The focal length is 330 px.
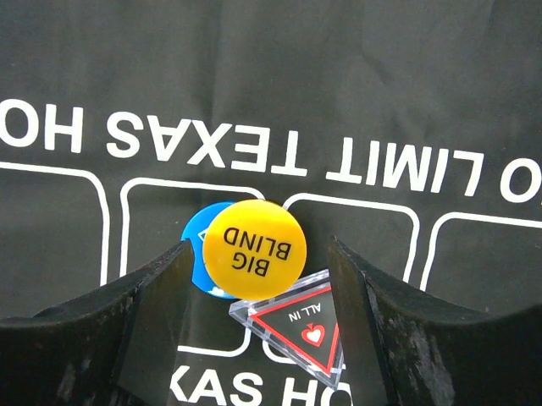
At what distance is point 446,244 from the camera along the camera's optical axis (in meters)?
0.173

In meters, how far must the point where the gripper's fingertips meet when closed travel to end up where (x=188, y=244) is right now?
0.031

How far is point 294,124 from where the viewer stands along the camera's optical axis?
16.2cm

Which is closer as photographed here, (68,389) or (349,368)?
(68,389)

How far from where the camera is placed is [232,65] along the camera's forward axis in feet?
0.519

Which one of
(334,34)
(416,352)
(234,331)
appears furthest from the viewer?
(234,331)

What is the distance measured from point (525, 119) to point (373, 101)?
0.077 m

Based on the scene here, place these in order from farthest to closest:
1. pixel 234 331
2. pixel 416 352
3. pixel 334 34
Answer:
pixel 234 331 → pixel 334 34 → pixel 416 352

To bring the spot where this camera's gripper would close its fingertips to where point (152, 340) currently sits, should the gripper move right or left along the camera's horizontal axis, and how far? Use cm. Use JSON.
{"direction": "left", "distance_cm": 3.0}

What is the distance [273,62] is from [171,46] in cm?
4.9

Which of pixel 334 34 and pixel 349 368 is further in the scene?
pixel 334 34

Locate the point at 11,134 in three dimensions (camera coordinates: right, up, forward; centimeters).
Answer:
(-12.9, 3.5, 16.2)

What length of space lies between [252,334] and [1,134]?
0.163 metres

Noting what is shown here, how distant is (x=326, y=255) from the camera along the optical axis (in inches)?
6.82

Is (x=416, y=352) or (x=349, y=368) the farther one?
(x=349, y=368)

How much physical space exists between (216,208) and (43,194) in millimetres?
89

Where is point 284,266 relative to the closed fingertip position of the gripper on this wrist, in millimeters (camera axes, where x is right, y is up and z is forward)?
(11, -10, 12)

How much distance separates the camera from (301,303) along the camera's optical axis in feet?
0.562

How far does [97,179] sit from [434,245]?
0.176 meters

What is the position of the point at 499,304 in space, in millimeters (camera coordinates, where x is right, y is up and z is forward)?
(123, -54, 178)

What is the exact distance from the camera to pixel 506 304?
0.178 meters

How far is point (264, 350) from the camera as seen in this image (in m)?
0.182

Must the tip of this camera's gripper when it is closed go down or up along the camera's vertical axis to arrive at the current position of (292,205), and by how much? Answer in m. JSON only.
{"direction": "up", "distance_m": 0.019}

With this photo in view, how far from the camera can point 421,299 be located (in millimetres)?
82

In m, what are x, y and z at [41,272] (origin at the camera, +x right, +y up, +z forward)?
(-0.123, -0.036, 0.173)

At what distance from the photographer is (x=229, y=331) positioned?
180mm

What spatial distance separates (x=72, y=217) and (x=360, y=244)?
0.488 feet
